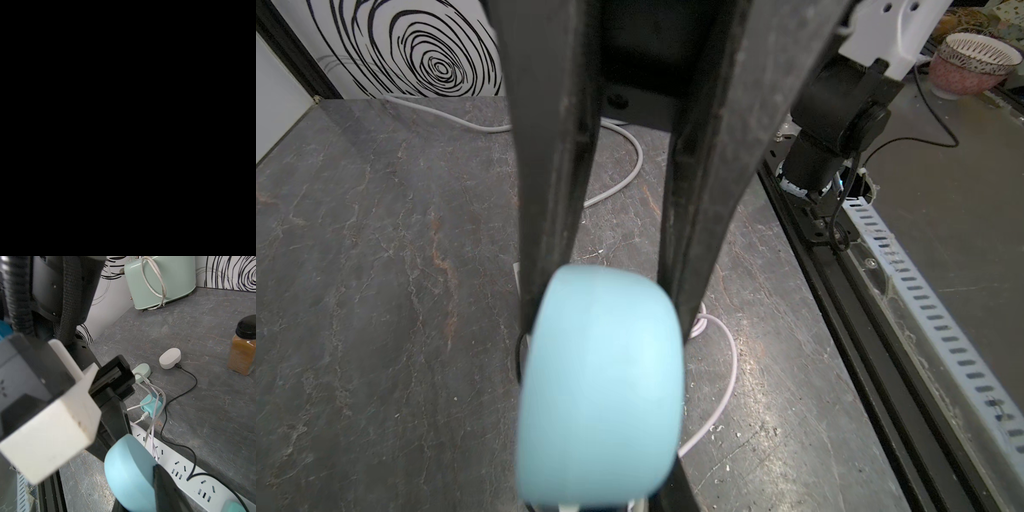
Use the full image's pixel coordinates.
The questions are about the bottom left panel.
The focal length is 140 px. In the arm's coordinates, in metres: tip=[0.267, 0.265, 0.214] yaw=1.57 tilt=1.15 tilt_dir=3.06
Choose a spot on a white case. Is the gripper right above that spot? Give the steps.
White case: pixel (170, 359)
Going straight down, the gripper lands at: (121, 464)
Error right in the picture ≈ 0.177 m
Error up in the picture ≈ 0.300 m
Picture right, in the arm's axes = (cos(yaw), sin(yaw)) = (cos(1.57), sin(1.57)) = (0.001, 1.000)
Picture up, in the arm's axes = (-sin(yaw), cos(yaw)) = (-1.000, 0.001)
Move = error right × picture right + error up × picture up = 0.177 × (0.001, 1.000) + 0.300 × (-1.000, 0.001) = (-0.300, 0.177) m
Goal = tip + move = (0.267, 0.265) + (-0.300, 0.177) = (-0.033, 0.442) m
Distance to move = √((-0.300)² + 0.177²) = 0.348 m
Lined up (within 0.02 m)? 0.348 ≥ 0.02, so no
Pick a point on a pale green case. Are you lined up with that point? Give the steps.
Pale green case: pixel (142, 370)
Going straight down, the gripper lands at: (121, 464)
Error right in the picture ≈ 0.090 m
Error up in the picture ≈ 0.260 m
Picture right, in the arm's axes = (cos(yaw), sin(yaw)) = (cos(1.57), sin(1.57)) = (0.001, 1.000)
Picture up, in the arm's axes = (-sin(yaw), cos(yaw)) = (-1.000, 0.001)
Move = error right × picture right + error up × picture up = 0.090 × (0.001, 1.000) + 0.260 × (-1.000, 0.001) = (-0.260, 0.090) m
Goal = tip + move = (0.267, 0.265) + (-0.260, 0.090) = (0.007, 0.355) m
Distance to move = √((-0.260)² + 0.090²) = 0.275 m
Lined up (within 0.02 m)? 0.275 ≥ 0.02, so no
